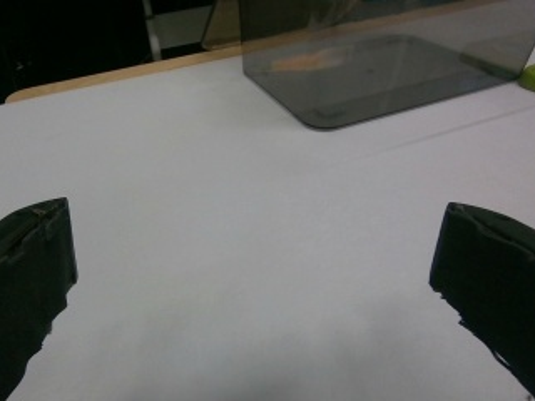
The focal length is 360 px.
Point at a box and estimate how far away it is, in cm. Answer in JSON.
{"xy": [382, 57], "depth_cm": 26.7}
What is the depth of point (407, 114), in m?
0.30
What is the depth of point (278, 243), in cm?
20.7
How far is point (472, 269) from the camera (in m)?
0.08
